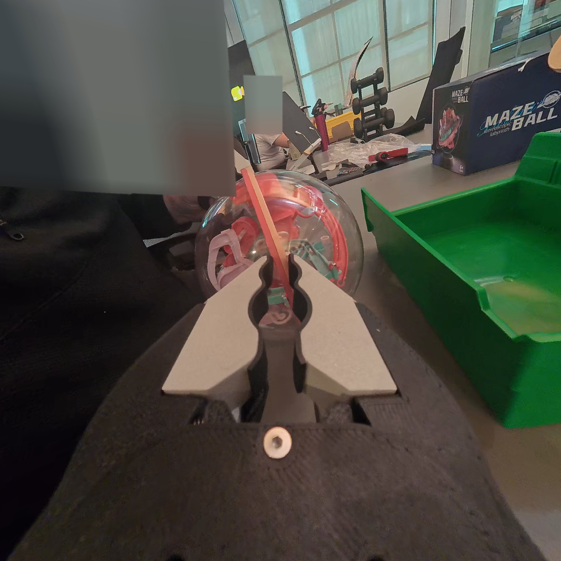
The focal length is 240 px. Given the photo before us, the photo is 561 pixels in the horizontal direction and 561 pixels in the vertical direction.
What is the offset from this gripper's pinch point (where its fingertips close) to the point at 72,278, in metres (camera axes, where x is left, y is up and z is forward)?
(0.178, -0.013, 0.048)

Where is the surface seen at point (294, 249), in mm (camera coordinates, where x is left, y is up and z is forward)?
(-10, 22, 161)

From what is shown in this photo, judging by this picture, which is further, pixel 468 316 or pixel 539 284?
pixel 539 284

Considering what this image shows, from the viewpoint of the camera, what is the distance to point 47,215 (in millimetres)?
203

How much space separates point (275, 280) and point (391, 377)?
0.096 m

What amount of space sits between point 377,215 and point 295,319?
7.57 inches

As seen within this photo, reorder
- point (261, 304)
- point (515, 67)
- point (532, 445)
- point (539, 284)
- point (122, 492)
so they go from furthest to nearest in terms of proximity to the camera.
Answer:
1. point (515, 67)
2. point (539, 284)
3. point (532, 445)
4. point (261, 304)
5. point (122, 492)

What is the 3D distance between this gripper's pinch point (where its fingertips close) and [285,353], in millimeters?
147

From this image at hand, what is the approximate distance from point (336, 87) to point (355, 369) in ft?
18.378

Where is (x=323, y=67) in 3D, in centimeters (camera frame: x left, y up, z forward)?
(-74.9, 375.5, 414.6)

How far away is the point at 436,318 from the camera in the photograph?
208 mm

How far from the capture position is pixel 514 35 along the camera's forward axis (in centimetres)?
348.0

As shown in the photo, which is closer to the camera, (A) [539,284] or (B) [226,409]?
(B) [226,409]

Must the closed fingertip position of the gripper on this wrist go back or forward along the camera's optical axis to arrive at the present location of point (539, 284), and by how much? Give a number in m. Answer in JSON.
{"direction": "forward", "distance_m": 0.078}

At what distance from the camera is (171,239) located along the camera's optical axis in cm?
55.6

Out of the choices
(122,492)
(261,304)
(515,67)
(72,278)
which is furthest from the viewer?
(515,67)

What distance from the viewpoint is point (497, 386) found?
0.142 meters

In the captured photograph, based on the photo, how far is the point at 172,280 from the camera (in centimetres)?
34.0

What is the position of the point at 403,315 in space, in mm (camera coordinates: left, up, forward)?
(-133, -38, 255)

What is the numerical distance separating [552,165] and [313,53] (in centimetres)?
534.4

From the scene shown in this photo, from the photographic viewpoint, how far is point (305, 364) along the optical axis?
7.1 cm

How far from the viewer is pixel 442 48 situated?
3.978 feet

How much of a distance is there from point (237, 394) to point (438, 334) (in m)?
0.218

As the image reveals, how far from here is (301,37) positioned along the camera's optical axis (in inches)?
155.15

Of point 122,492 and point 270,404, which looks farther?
point 270,404

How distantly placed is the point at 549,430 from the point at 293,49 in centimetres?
559.0

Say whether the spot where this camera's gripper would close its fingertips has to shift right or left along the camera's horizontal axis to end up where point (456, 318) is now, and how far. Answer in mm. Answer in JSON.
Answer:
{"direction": "right", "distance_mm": 121}
